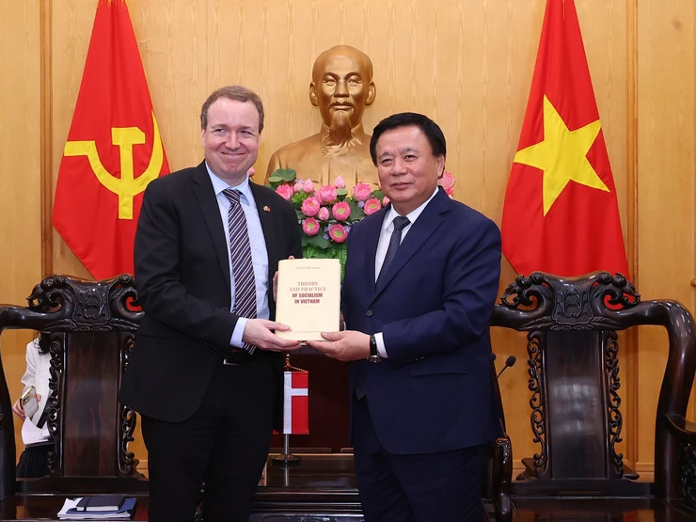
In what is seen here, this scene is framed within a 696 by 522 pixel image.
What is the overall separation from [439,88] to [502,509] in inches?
104

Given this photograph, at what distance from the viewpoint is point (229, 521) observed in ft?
6.57

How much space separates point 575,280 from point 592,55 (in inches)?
82.0

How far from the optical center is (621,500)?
7.59 feet

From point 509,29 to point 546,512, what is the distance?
2.76 metres

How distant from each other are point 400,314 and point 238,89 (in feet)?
2.48

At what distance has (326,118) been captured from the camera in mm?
3815

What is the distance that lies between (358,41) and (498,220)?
1.26 m

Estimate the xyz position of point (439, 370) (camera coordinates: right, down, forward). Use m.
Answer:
(0.23, 0.28, 1.89)

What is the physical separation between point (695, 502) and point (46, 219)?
133 inches

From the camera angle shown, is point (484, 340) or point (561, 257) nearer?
point (484, 340)

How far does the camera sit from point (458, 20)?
4.11m

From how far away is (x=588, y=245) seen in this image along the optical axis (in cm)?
381

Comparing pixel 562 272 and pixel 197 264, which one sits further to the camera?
pixel 562 272

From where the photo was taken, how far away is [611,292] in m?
2.40

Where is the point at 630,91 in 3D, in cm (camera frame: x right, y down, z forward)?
(151, -90, 401)

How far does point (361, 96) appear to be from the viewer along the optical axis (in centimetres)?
377

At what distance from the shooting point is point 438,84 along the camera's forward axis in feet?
13.5

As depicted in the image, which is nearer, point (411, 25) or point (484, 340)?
point (484, 340)

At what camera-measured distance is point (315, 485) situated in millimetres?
2539

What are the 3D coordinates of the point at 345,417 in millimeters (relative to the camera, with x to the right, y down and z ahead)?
(-10, 656, 3131)
